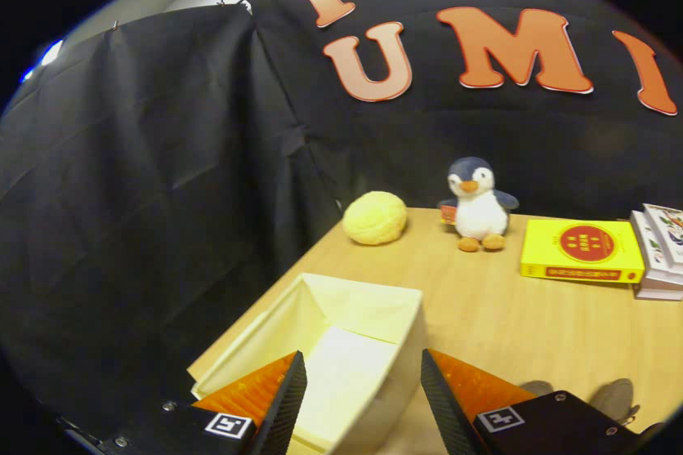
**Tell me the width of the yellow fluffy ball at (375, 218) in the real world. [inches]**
about 6.7 inches

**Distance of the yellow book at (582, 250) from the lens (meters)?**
about 0.392 meters

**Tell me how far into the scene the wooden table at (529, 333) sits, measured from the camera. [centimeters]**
about 35.8 centimeters

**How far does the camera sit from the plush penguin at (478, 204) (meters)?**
about 0.552 meters

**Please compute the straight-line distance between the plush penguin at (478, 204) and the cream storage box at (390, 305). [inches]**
about 14.3 inches

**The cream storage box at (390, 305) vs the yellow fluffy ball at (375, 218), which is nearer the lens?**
the cream storage box

